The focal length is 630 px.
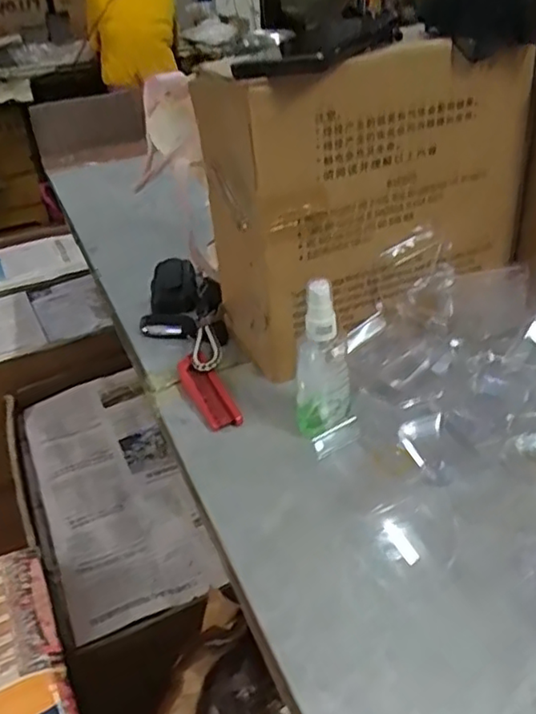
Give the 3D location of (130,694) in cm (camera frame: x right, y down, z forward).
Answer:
(-16.5, 40.5, 76.2)

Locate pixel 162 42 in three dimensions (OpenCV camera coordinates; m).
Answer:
(-0.397, -1.183, 2.358)

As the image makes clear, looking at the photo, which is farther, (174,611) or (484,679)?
(174,611)

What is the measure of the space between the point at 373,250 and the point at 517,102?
7.20 inches

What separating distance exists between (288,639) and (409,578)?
87mm

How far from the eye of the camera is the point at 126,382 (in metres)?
1.261

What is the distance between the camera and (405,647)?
368 mm

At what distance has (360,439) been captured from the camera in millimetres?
515

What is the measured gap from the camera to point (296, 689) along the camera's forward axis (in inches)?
14.13

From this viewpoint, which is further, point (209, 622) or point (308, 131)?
point (209, 622)

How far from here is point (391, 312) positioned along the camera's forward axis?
620 mm

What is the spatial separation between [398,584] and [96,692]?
52.7 centimetres

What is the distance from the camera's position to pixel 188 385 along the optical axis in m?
0.604

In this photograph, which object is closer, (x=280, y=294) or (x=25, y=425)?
(x=280, y=294)

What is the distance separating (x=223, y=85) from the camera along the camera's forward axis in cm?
48.9

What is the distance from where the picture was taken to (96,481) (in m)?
1.035

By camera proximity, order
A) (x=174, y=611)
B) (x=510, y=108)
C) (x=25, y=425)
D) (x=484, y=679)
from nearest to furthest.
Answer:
(x=484, y=679) < (x=510, y=108) < (x=174, y=611) < (x=25, y=425)

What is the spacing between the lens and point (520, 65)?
540mm

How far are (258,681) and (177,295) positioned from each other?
0.431 m

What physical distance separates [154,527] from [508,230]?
63.8 cm

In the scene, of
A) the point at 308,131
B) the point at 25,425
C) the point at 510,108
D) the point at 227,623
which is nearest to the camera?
the point at 308,131

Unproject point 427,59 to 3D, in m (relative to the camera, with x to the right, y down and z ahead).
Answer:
(0.128, -0.239, 0.501)

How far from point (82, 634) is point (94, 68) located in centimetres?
237.3
